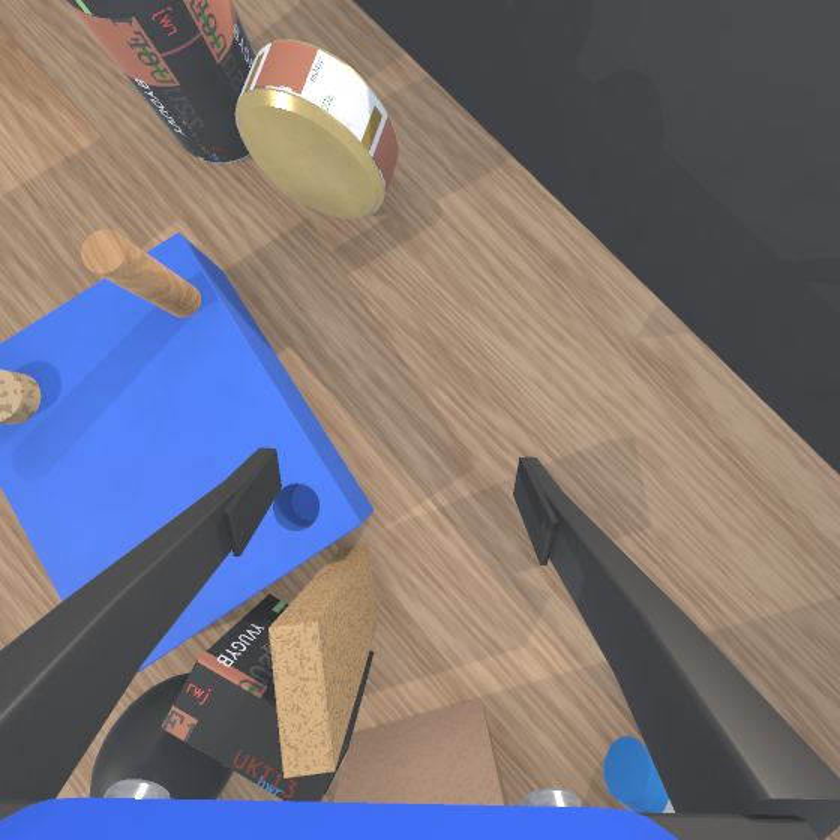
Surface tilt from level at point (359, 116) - 45 degrees
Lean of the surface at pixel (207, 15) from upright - 0 degrees
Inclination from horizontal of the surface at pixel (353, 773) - 90 degrees
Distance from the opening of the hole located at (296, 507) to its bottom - 0.026 meters
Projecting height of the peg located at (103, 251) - 0.050 meters
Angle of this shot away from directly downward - 5 degrees
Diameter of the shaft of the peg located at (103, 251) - 0.019 meters
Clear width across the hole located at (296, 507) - 0.025 meters
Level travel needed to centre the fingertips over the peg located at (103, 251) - 0.154 meters
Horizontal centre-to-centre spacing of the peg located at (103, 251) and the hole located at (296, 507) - 0.130 meters
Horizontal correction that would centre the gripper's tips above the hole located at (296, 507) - 0.064 meters
